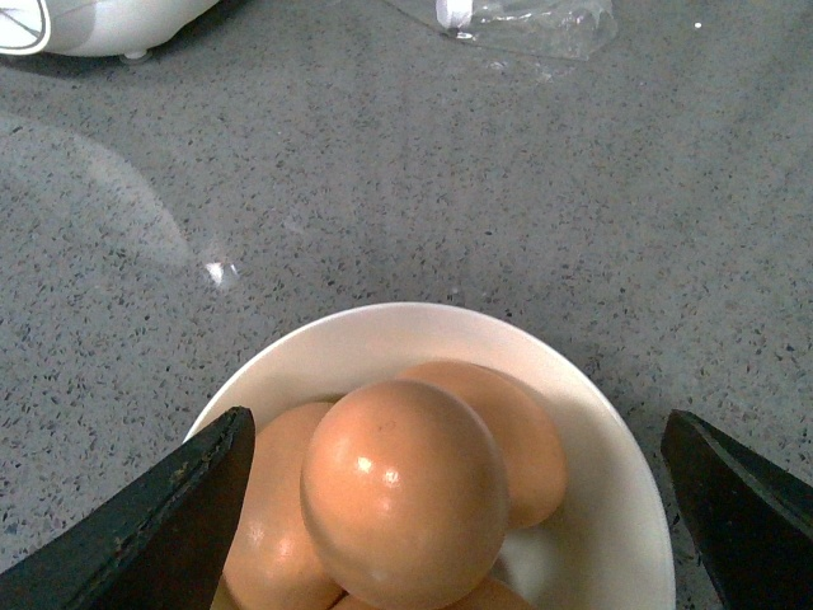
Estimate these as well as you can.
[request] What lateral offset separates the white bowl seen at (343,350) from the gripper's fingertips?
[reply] left: 2.6 centimetres
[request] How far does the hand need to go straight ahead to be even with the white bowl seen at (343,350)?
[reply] 4.4 centimetres
